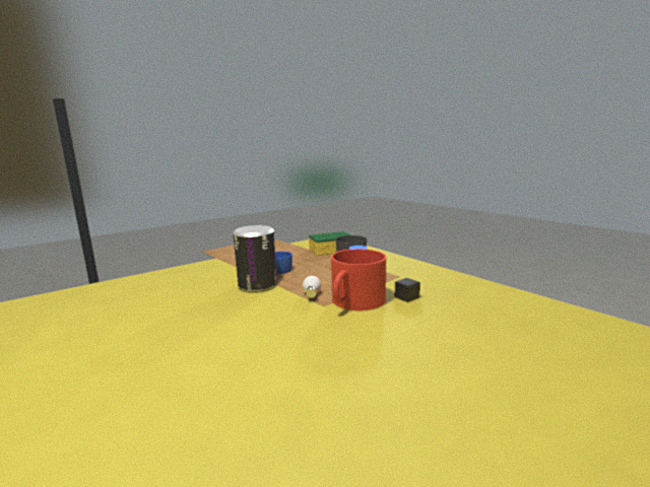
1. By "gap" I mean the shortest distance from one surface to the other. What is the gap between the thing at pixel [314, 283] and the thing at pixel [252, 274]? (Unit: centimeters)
6.3 cm
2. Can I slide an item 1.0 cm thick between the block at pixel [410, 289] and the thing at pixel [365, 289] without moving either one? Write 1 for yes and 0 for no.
1
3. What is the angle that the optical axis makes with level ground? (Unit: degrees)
15°
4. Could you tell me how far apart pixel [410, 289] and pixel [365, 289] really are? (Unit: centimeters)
8.5 cm
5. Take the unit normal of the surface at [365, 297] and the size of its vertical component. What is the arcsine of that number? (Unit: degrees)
0°
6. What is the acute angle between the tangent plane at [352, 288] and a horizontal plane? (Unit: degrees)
90°
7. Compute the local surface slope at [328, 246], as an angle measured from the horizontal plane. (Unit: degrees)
89°
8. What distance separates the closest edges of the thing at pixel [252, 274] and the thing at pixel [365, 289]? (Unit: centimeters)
11.8 cm
